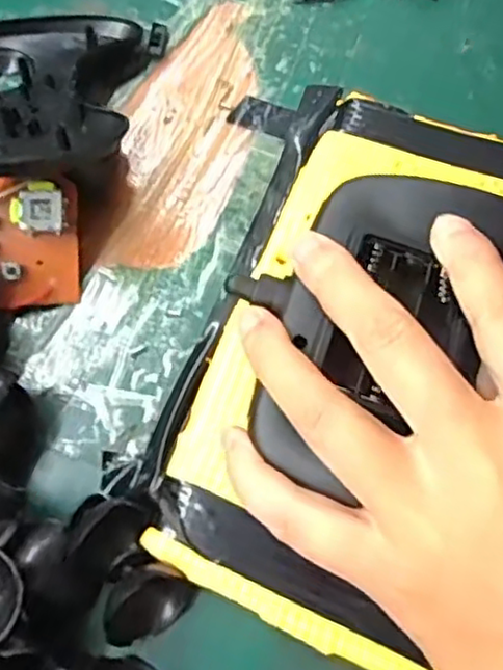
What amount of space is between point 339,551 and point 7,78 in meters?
0.26

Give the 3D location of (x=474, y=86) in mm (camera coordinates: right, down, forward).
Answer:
(101, -112, 294)

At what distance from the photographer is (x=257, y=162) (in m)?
0.29

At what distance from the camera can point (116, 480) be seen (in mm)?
249

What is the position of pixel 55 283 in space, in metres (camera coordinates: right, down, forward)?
(-0.077, -0.021, 0.271)

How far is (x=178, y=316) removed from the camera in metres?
0.27

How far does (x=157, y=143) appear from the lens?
29.7 cm

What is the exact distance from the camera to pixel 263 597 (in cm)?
22.3

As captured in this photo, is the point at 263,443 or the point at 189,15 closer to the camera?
the point at 263,443

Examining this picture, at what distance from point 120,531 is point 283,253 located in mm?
111

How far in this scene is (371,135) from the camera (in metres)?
0.27

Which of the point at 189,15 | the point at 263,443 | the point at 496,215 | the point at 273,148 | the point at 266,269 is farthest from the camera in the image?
the point at 189,15

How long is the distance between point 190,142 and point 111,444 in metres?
0.13

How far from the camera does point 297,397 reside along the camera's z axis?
0.621ft

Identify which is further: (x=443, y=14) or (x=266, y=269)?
(x=443, y=14)

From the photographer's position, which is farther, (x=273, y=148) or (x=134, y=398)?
(x=273, y=148)

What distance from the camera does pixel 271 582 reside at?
0.733 ft

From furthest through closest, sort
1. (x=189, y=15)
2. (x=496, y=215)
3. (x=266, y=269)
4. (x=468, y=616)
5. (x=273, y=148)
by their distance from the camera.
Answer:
(x=189, y=15) → (x=273, y=148) → (x=266, y=269) → (x=496, y=215) → (x=468, y=616)

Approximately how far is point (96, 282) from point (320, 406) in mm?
128

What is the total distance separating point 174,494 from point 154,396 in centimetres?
4.0

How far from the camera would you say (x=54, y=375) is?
26.5 centimetres

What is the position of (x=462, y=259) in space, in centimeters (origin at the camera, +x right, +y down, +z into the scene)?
(6.5, -2.4, 20.8)

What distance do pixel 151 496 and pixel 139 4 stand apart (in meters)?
0.23
